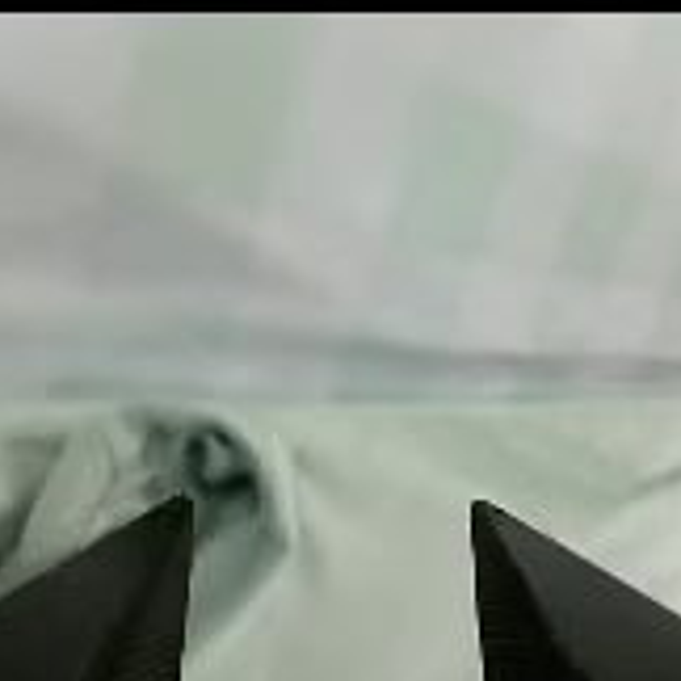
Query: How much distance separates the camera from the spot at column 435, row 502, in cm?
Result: 29.8
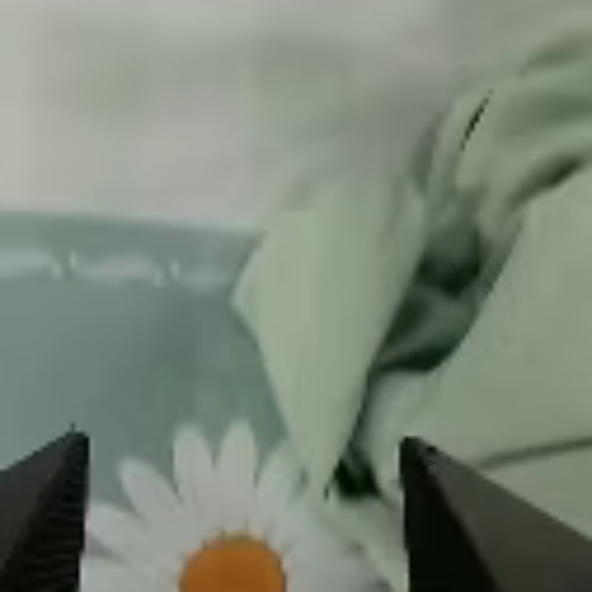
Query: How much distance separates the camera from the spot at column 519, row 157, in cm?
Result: 44.2
